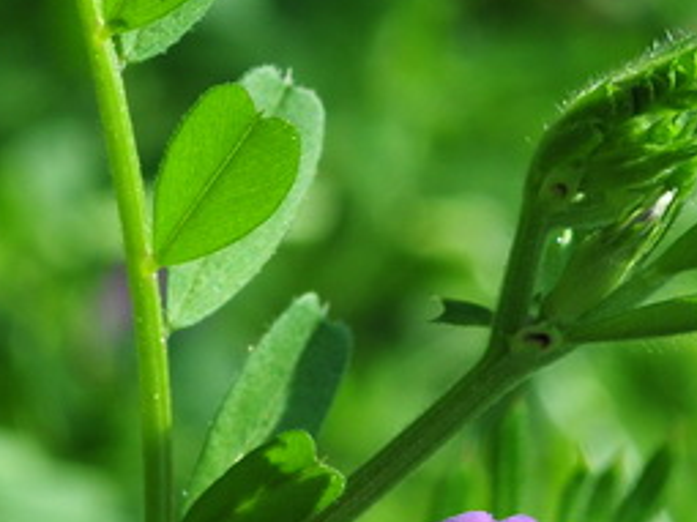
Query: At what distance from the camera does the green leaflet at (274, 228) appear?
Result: 0.261 m, roughly.
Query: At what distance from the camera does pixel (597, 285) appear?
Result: 0.240 m, roughly.
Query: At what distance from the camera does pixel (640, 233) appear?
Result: 0.239 m, roughly.
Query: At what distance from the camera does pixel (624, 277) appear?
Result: 0.241 m, roughly.
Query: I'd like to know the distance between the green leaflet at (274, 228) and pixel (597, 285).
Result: Somewhere around 0.029 m.
